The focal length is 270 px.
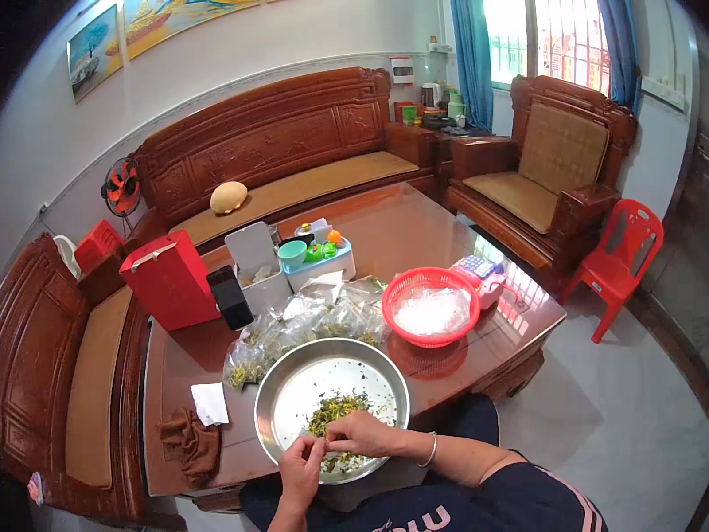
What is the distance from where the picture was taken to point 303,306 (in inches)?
27.22

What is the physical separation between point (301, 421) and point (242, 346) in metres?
0.263

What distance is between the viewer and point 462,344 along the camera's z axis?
2.225 feet

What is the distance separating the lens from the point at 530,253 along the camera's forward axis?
116.3 cm

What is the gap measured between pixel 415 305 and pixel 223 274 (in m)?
0.504

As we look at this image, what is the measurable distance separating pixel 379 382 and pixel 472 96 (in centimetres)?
234.5

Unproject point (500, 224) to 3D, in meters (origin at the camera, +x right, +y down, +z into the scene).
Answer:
(0.793, -0.243, 1.323)

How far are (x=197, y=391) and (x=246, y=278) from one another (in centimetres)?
37.8

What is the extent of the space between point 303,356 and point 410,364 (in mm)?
260

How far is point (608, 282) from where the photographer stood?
0.947 metres

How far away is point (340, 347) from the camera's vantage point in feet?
2.004

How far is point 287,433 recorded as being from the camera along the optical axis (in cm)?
49.0

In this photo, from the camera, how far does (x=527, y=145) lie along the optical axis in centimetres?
147.5

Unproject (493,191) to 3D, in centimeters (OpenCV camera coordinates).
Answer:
(80.4, -45.7, 140.8)

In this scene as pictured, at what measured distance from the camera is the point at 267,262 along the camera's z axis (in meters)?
0.845

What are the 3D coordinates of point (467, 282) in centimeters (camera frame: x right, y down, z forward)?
(27.5, 3.8, 62.4)

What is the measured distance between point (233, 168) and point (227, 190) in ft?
1.182

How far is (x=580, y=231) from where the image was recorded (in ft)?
3.055
